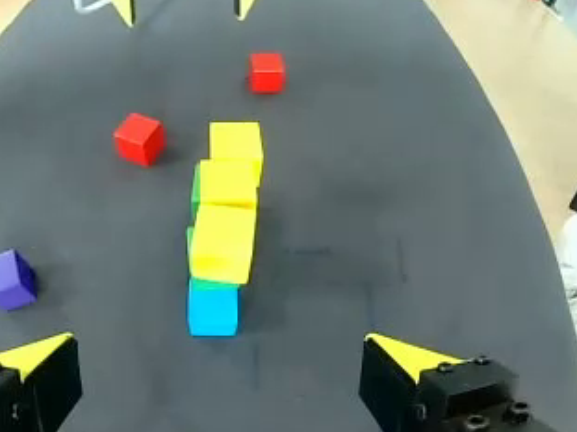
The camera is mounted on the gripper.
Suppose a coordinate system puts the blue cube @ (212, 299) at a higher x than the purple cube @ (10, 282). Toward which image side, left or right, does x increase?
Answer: right
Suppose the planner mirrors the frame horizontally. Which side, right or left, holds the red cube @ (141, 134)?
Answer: right
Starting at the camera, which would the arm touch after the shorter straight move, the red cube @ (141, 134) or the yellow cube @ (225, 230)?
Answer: the yellow cube
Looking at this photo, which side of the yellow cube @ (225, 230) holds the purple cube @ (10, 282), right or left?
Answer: left
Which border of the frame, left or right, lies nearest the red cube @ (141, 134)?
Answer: left
